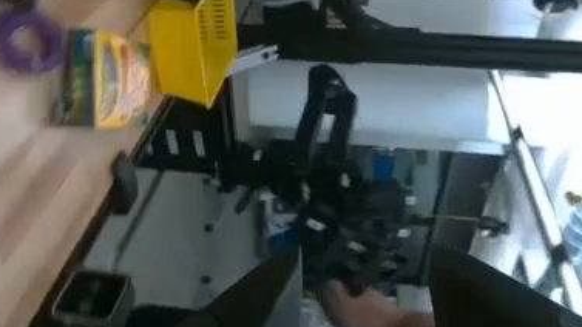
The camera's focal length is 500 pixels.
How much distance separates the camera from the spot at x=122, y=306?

14.8 inches

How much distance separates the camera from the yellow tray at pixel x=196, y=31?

19.9 inches

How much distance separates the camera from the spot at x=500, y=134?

157.6 inches

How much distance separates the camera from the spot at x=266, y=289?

3.2 inches

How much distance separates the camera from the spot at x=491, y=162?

164.8 inches

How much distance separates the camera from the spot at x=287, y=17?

27.2 inches

